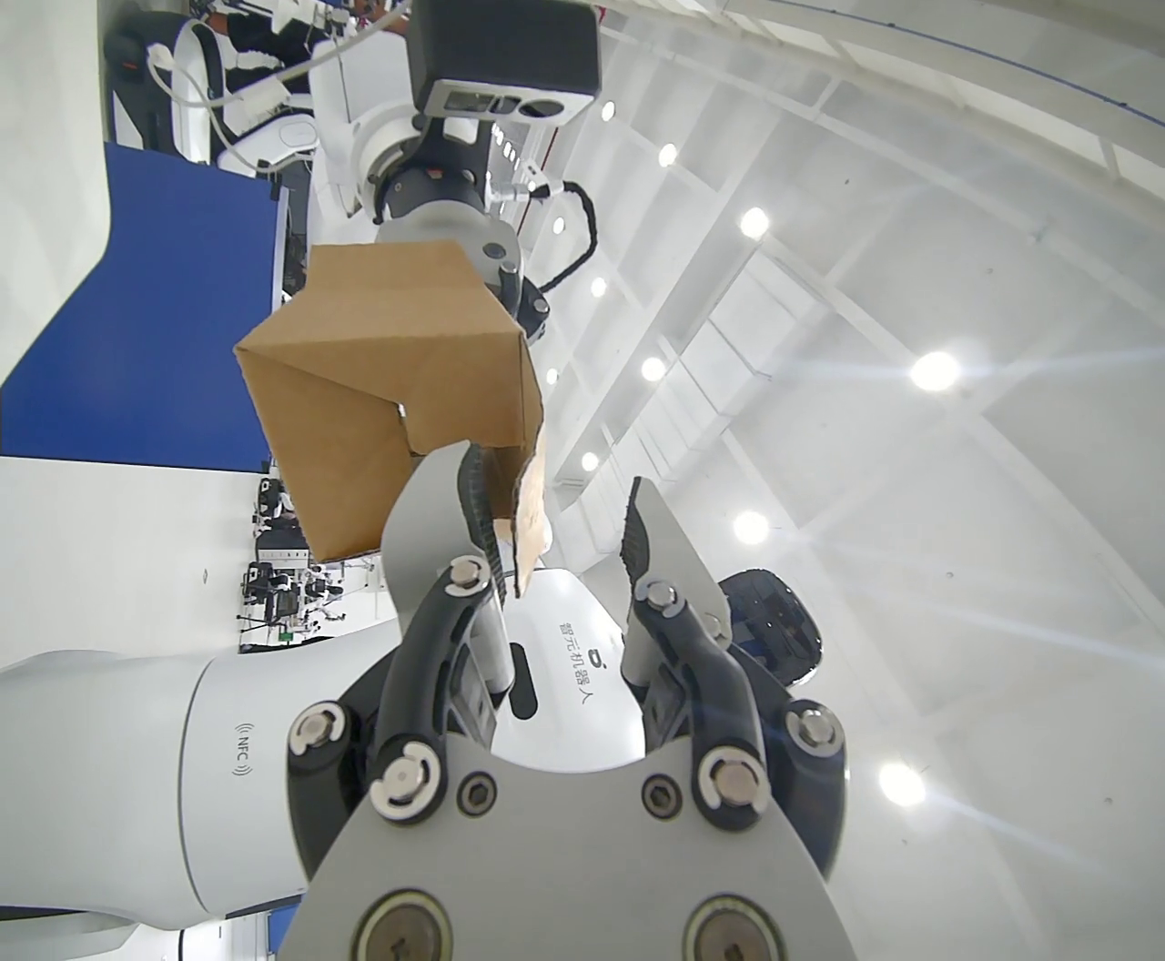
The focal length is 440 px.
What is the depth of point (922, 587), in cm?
388.3
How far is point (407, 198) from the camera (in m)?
0.221
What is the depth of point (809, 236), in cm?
465.3
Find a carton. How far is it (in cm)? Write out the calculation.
Location: (382, 381)
Edge pixels: (262, 426), (541, 415)
Apparent span = sqrt((541 - 262)^2 + (426 - 415)^2) = 279 px
Physical span: about 8.6 cm
Depth = focal length * physical span / apparent span = 440 * 8.6 / 279 = 13.6 cm
